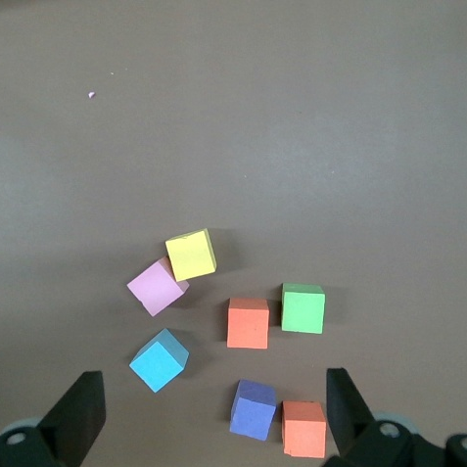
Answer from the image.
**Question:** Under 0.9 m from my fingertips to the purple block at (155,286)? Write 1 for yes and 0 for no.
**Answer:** 1

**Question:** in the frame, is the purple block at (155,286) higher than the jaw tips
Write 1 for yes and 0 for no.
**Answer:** 1

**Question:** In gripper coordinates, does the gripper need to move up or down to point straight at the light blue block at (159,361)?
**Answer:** down

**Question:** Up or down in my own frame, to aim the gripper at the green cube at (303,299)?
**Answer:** down

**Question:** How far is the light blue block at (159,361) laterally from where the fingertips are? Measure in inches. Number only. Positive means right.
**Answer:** -4.2

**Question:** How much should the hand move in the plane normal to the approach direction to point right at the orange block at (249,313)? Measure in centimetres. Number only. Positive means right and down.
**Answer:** [2.6, 9.9]

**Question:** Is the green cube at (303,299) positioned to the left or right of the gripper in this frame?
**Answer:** right

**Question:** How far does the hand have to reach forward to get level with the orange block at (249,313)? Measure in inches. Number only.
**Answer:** 15.1

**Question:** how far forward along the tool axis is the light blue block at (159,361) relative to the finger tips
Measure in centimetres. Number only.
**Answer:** 38.2

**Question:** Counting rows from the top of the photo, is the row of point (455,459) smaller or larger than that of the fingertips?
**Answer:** larger

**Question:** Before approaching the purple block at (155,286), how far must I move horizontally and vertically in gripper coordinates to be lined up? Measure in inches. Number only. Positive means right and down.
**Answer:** [-4.4, 2.3]

